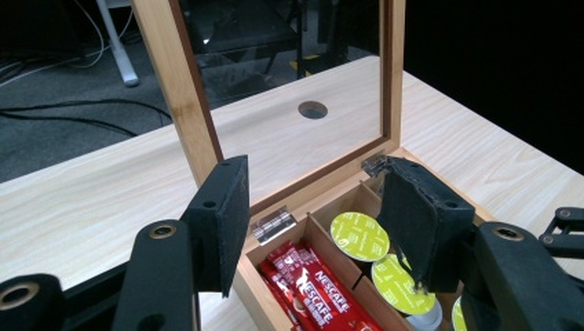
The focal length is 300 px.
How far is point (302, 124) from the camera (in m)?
0.259
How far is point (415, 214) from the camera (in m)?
0.084
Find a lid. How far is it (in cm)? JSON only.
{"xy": [309, 127], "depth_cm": 26.5}
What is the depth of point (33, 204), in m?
0.342
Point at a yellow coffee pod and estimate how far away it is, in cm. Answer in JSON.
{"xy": [360, 236], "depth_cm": 26.2}
